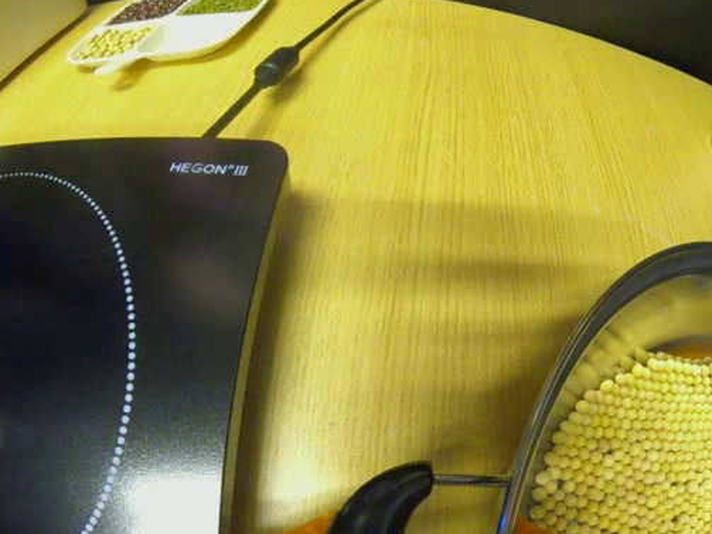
Which one is closer up, the point at x=542, y=189 or the induction cooktop seen at x=37, y=381? Looks like the induction cooktop seen at x=37, y=381.
Has the point at x=494, y=444 got more than 400 mm of space between it and the camera? True or false? False.
Depth estimate for the point at x=435, y=231, please. The depth is 219 mm.
the point at x=333, y=228 or the point at x=639, y=380 nearer to camera It looks like the point at x=639, y=380 is nearer.
Has the wooden table seen at x=419, y=197 got more than 400 mm of space between it and the camera? True or false? False.
